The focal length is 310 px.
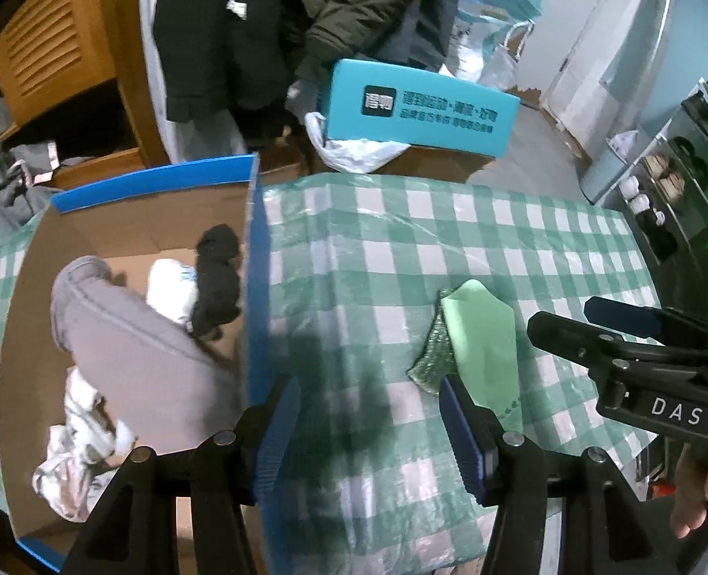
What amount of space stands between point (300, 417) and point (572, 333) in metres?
0.20

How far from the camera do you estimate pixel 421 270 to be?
0.30 m

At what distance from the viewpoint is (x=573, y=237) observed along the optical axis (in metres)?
0.37

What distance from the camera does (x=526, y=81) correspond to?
1.24 meters

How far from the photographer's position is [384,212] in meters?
0.32

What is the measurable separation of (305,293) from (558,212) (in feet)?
1.25

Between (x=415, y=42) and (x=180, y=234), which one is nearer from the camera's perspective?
(x=180, y=234)

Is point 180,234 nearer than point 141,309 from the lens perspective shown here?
No

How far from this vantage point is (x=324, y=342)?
244 mm

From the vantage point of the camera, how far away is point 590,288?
34.1cm

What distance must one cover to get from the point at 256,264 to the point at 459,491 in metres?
0.24

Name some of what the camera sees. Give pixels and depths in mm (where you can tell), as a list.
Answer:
- blue-walled cardboard box (255, 288)
- grey garment (137, 357): 168 mm
- pack (483, 342): 262 mm
- shoe rack (686, 164)
- black cloth (216, 278): 226 mm

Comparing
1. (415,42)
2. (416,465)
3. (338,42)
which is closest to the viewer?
(416,465)

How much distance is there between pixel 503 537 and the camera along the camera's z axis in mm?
38

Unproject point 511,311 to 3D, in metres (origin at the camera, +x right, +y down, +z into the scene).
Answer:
(0.167, 0.024, 0.291)

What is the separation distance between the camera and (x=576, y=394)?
0.27 m

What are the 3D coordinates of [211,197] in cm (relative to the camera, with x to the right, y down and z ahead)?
(-11.7, -7.4, 22.0)

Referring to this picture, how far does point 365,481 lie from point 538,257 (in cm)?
33.5
